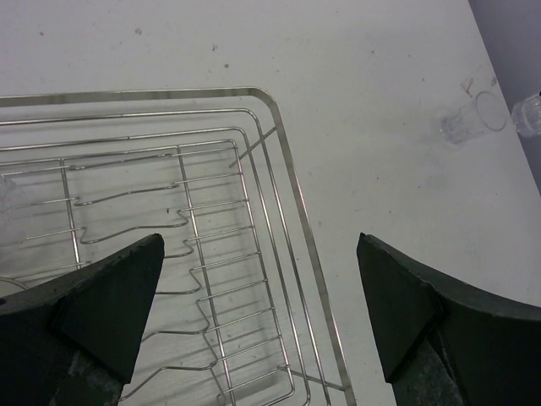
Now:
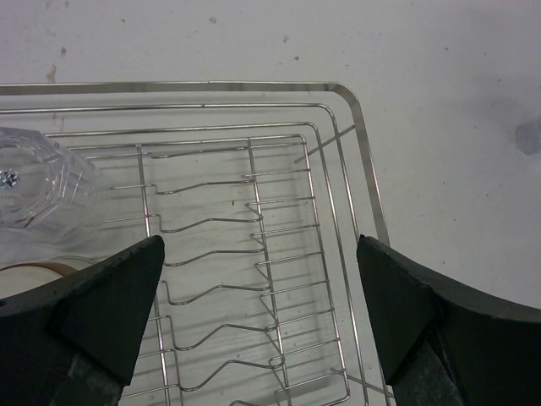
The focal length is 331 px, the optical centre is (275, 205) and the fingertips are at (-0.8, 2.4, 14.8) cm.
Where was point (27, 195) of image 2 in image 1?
out of view
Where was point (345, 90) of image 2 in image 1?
[262, 93]
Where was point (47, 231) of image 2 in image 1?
out of view
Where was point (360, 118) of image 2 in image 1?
[279, 121]
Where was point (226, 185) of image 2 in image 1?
[159, 194]
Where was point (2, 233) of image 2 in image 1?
out of view
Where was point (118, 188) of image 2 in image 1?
[41, 203]
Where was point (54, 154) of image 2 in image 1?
out of view
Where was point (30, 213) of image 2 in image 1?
out of view
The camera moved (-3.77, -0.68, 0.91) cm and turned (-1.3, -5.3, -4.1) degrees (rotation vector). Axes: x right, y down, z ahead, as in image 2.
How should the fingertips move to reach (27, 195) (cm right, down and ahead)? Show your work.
Match in image 1: out of view, so can't triangulate
Depth ≈ 20.4 cm
Right of the camera ≈ -15.6 cm
Down from the camera ≈ -0.6 cm
From the fingertips = (right, down, depth) − fingertips = (-15.6, -0.6, 20.4) − (-0.8, 2.4, 14.8) = (-14.8, -3.0, 5.6) cm
If I closed now, would that point be between the fingertips? no
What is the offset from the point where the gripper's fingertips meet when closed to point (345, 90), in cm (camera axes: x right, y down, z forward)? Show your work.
Match in image 1: (262, 93)
Lens distortion: small
Without the rotation = (262, 93) rotated by (1.3, 5.3, 4.1) degrees = (301, 85)
Parallax in x = 301 − 345 = -44 px
Pixels from centre = 301 − 275 = 26 px
Depth = (focal length × move right − pixels from centre × move ahead) ÷ parallax = (331 × (-3.77) − 26 × 0.91) ÷ (-44) = (-1247.87 − 23.66) ÷ (-44) = -1271.53 ÷ (-44) = 28.9 cm
Right of the camera ≈ 6.1 cm
Down from the camera ≈ -10.2 cm
From the fingertips = (right, down, depth) − fingertips = (6.1, -10.2, 28.9) − (-0.8, 2.4, 14.8) = (6.9, -12.6, 14.1) cm
If I closed now, would that point be between the fingertips? no
